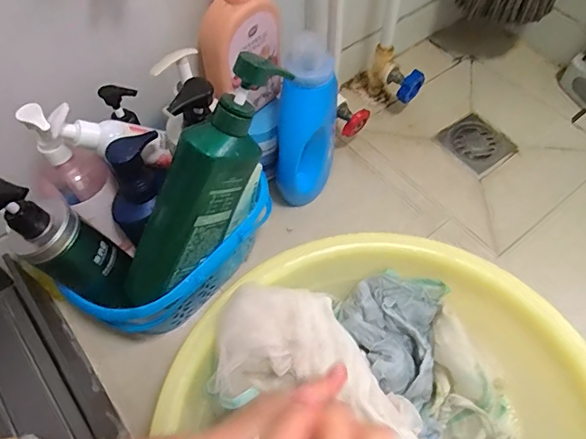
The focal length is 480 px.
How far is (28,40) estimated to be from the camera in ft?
1.624

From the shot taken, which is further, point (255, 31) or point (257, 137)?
point (257, 137)

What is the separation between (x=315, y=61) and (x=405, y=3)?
367 millimetres

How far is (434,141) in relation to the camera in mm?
803

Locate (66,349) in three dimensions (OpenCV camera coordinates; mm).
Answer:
(-302, 174, 640)

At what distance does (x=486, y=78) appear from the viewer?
87.0 cm

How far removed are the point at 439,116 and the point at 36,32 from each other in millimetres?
613

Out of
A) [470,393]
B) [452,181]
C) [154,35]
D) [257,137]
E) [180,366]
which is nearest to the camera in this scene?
[180,366]

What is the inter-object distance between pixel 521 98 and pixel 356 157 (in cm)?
33.0

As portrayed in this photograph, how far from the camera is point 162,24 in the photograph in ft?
1.784

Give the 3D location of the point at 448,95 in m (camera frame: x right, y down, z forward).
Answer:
(0.274, -0.218, 0.845)

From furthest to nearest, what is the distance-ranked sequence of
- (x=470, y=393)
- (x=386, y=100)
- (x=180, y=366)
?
(x=386, y=100)
(x=470, y=393)
(x=180, y=366)

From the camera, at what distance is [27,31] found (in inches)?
19.06

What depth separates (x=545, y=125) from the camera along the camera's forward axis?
80.2cm

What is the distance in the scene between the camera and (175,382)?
0.414 metres

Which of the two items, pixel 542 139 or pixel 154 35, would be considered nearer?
pixel 154 35

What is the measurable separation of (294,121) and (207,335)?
28.8 centimetres

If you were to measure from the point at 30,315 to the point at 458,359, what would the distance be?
1.755 ft

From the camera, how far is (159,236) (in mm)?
485

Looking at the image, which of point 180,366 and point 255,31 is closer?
point 180,366

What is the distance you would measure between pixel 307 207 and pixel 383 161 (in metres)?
0.147

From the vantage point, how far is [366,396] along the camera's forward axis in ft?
1.378

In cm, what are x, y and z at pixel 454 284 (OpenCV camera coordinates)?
(16.6, 6.7, 49.4)
